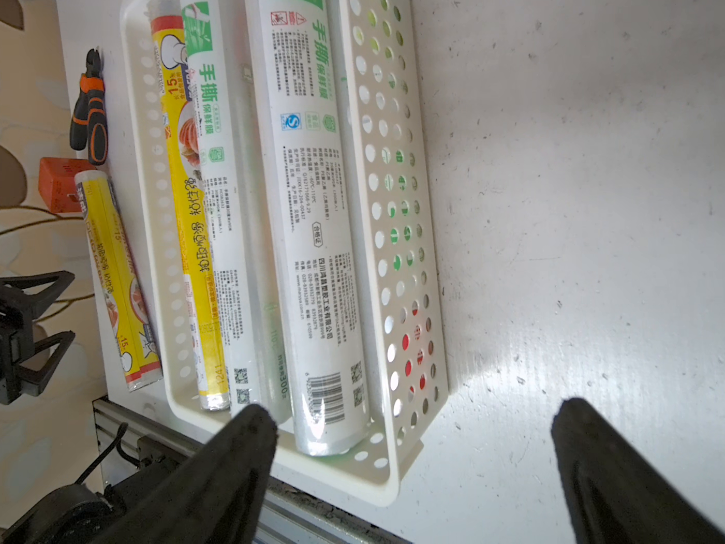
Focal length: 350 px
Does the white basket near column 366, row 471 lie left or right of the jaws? left
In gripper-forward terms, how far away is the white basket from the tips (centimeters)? 5.6 centimetres
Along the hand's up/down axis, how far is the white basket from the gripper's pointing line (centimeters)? 11.4 centimetres down
